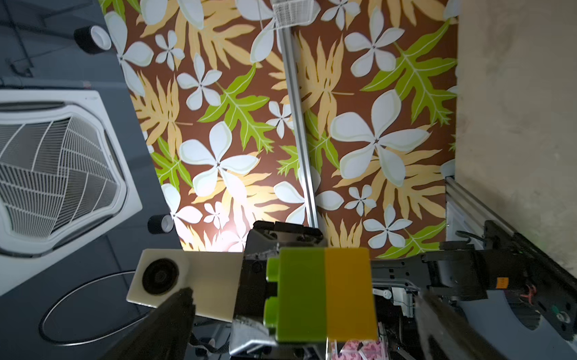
Query: what is distance of the yellow brick located at [349, 294] to the camera
Result: 9.3 centimetres
Query: Distance of the yellow brick located at [349, 294] relative to the point at [334, 214]?
Result: 67.5 centimetres
Query: Estimate, in the real 3D scene, the distance from the point at [544, 20] to the point at [297, 150].
Result: 52.1 centimetres
Query: what's the real distance the point at [273, 177] to the point at [323, 260]
Result: 64.4 centimetres
Query: The point at [323, 260] is how far from the camera?
Result: 9.9 centimetres
Query: Give the depth of the point at [297, 150] relative to the camera.
Result: 68.2 centimetres
Query: Depth estimate for the point at [334, 214], please.
Result: 75.3 centimetres
Query: How far is the point at [544, 20] from me, looking through this camera?
Result: 28.1 centimetres
